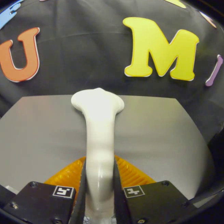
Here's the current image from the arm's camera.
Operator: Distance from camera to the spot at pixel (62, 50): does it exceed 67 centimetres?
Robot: no
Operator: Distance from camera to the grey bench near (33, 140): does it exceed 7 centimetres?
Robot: yes
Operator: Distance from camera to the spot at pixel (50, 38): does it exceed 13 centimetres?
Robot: yes
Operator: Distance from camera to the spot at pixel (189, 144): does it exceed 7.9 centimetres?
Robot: yes
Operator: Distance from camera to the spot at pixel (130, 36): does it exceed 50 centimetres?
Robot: no
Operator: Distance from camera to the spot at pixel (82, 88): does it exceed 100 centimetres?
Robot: no
